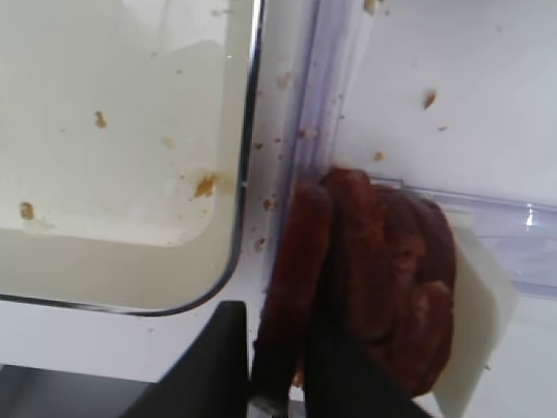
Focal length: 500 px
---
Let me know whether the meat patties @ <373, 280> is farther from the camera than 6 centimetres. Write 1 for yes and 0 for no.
1

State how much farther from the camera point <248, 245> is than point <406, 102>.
Approximately 2.7 centimetres.

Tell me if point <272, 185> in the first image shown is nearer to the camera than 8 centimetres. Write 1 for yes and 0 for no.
0

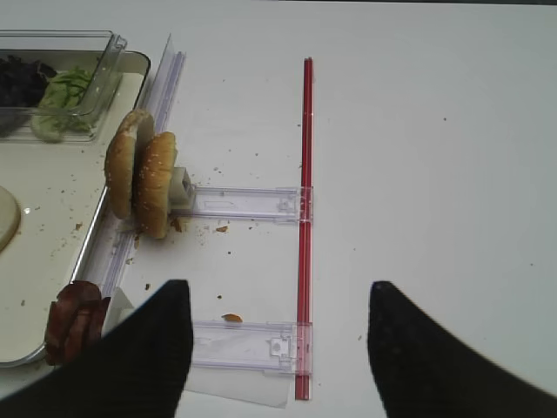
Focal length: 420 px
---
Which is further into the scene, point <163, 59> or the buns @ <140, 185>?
Point <163, 59>.

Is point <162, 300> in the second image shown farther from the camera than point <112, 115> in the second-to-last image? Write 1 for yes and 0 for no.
0

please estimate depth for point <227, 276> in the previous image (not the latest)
Approximately 15.4 centimetres.

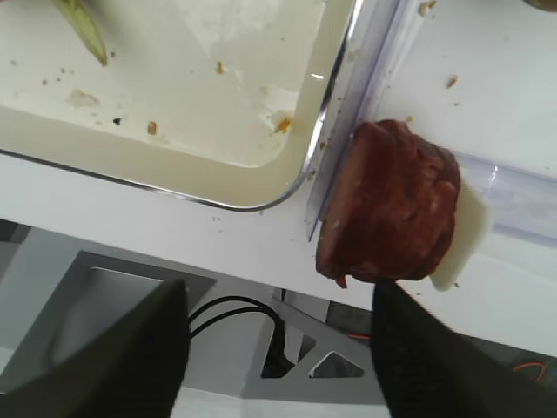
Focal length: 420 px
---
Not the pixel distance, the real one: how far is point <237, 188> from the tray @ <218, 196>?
Approximately 1.0 centimetres.

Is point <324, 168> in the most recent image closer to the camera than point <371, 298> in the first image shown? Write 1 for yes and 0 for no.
0

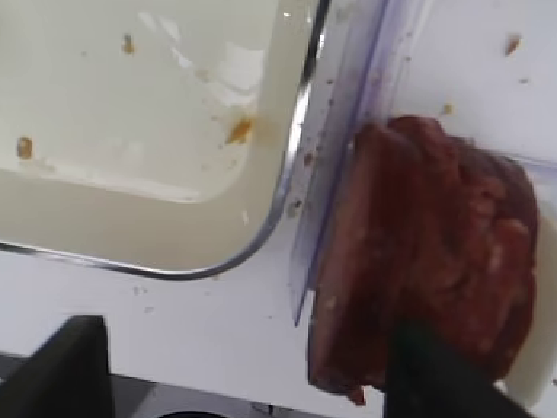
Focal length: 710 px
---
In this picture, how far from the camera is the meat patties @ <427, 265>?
Approximately 14.4 centimetres.

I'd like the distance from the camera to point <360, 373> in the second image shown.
Approximately 10.0 centimetres.

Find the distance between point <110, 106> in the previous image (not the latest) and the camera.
Approximately 19.7 centimetres.

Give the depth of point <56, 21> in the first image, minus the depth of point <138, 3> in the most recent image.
-3.8 centimetres.

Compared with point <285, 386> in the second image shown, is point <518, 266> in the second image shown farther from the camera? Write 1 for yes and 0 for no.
1

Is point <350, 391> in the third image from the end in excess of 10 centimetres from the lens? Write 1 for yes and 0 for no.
1

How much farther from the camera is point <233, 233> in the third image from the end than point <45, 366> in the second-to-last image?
7.2 centimetres.

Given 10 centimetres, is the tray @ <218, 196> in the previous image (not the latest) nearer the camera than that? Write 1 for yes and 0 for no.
0

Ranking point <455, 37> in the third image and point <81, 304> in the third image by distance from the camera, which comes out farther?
Point <81, 304> in the third image.

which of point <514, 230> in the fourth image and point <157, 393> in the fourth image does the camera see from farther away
Point <157, 393> in the fourth image.

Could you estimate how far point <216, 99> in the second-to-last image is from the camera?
Approximately 19.2 centimetres.

